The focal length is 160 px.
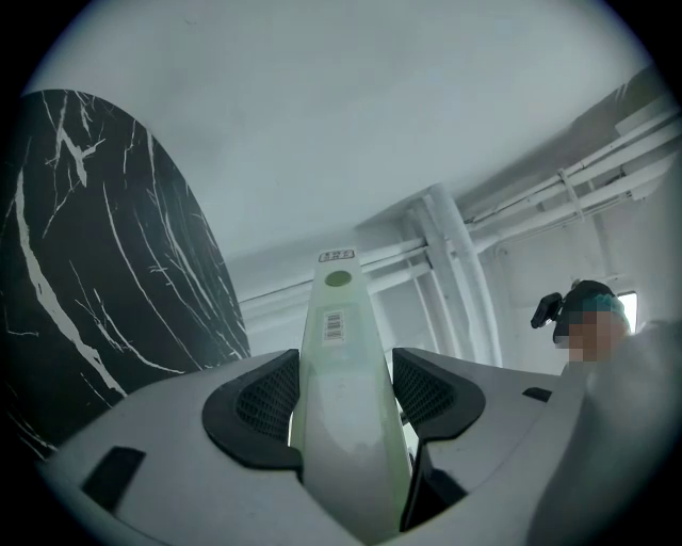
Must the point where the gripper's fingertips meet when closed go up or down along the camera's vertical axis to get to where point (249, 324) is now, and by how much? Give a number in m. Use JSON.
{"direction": "down", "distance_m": 0.231}

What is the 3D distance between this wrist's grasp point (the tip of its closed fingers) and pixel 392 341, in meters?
1.240

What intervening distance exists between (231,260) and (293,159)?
0.875m

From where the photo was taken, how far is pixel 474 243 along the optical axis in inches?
37.93

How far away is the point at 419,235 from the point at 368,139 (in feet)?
3.094

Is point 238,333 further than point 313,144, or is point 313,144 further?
point 238,333

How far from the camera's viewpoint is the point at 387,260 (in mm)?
1074

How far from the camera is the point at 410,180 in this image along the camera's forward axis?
0.809 meters

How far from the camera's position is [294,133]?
0.368 m

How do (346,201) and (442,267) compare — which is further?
(442,267)

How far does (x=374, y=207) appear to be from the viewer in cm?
102.0

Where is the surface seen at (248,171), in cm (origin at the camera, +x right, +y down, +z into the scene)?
(-31.4, -32.6, 42.9)

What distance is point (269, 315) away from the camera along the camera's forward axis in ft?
2.645

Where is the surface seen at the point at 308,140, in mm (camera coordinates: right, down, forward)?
(-113, -401, 406)

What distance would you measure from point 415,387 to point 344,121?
0.589 m

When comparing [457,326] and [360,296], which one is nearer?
[360,296]

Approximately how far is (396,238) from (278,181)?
109.7cm

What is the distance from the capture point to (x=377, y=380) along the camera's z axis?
0.080m

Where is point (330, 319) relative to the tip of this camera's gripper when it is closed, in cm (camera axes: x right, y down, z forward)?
(-1.9, -1.9, 0.3)

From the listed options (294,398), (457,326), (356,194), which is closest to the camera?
(294,398)

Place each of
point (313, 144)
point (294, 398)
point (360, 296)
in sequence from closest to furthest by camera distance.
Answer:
point (294, 398), point (360, 296), point (313, 144)

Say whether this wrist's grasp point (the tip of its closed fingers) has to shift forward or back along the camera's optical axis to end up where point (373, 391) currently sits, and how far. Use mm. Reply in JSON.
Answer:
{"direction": "back", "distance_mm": 35}

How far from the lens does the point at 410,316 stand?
1269mm

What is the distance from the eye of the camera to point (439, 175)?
2.670 ft

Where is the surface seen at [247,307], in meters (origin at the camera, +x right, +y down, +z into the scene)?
(-0.540, 0.202, 0.801)

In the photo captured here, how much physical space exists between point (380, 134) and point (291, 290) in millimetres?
841

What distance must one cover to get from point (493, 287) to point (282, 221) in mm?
2237
